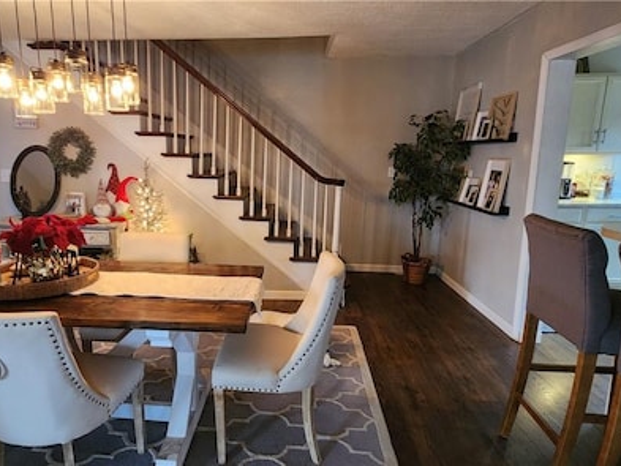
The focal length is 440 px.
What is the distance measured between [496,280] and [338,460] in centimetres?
232

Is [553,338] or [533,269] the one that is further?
[553,338]

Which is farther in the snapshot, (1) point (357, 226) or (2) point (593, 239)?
(1) point (357, 226)

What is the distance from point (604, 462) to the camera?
5.31ft

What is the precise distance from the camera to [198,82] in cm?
423

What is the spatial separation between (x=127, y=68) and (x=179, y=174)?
199 cm

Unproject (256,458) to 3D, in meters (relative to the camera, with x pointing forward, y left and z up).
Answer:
(2.01, 0.25, -1.03)

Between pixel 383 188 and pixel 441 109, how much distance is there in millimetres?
1038

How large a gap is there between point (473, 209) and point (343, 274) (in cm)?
273

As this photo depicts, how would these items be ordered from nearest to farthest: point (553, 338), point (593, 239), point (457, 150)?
1. point (593, 239)
2. point (553, 338)
3. point (457, 150)

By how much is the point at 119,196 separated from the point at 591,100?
4.46m

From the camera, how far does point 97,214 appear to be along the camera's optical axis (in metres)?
3.95

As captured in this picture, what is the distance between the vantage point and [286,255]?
4.08m

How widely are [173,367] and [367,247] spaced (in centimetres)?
320

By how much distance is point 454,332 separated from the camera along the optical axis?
3594 mm

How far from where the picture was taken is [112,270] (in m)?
2.30

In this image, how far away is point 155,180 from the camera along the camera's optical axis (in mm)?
4080

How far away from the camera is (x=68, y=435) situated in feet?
4.85

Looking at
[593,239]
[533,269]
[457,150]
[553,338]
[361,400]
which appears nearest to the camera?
[593,239]

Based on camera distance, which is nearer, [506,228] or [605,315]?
[605,315]

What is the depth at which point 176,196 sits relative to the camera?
161 inches

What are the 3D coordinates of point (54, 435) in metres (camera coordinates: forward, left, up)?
(1.45, 0.89, -0.70)

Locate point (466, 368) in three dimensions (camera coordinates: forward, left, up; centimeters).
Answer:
(299, -99, -87)
